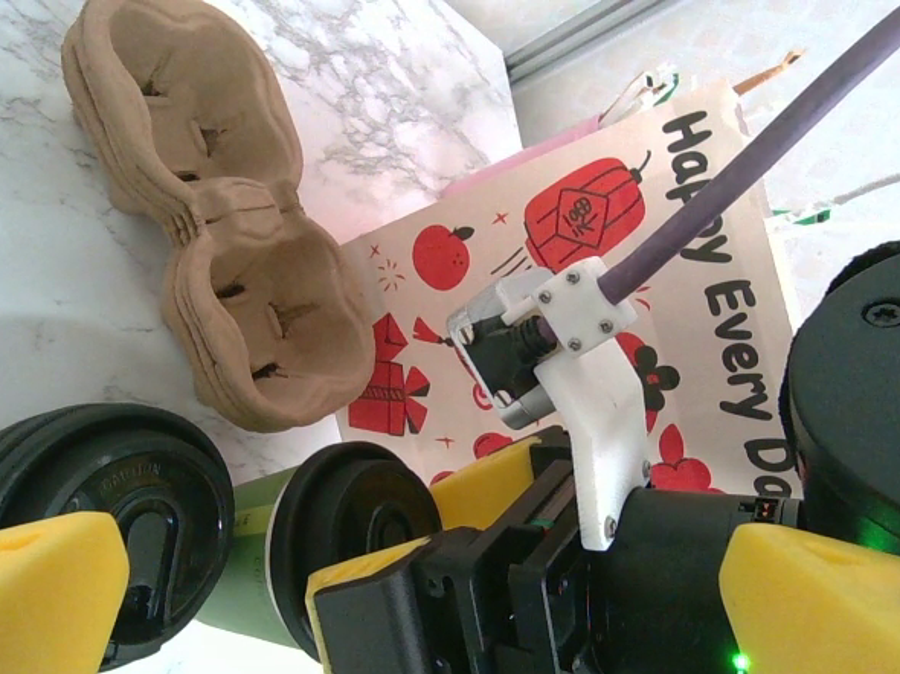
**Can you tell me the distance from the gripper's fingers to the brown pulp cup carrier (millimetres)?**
approx. 309 mm

